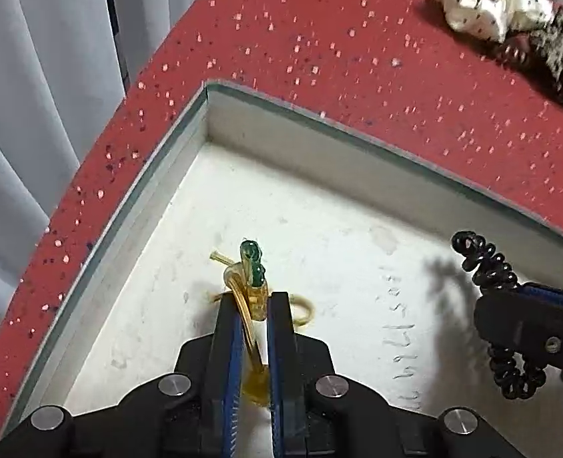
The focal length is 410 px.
[request] depth from camera for the green charm near <253, 276>
A rough figure will do.
[reply] 13 centimeters
[request] quick q: point <1, 304> farther from cam than point <475, 213>?
[reply] Yes
[request] If you measured straight from the green charm near <253, 276> to the white tray near <318, 142> with a ruler, what would you get? A rough figure will do.
[reply] 6 centimeters
